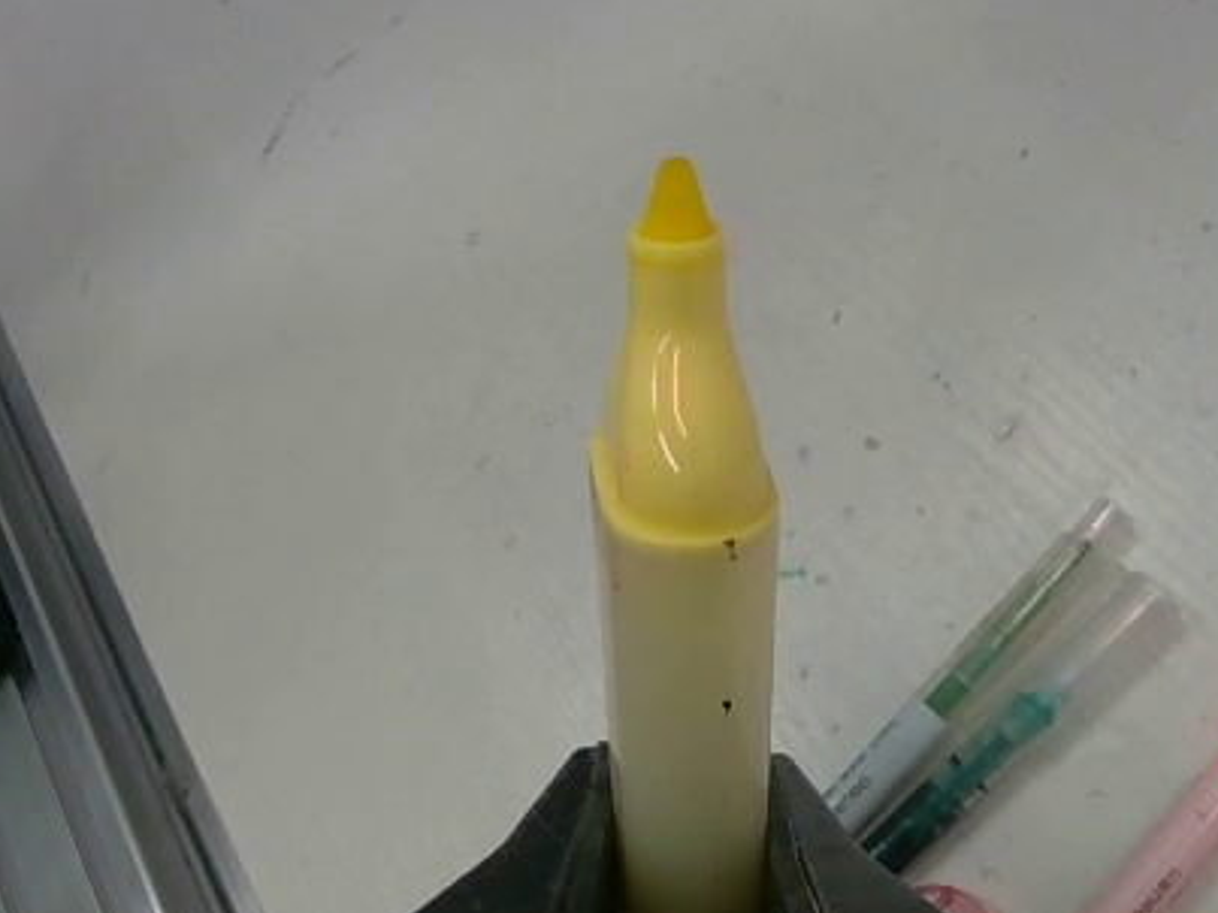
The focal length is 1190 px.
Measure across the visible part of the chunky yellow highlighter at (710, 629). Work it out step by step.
Actual size ≈ 1.4 cm
Endpoints: (605, 637), (771, 626)
Size in pixels = √((771 − 605)² + (637 − 626)²) = 166 px
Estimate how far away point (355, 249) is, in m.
0.343
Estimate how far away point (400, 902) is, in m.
0.278
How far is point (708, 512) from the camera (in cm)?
8.9
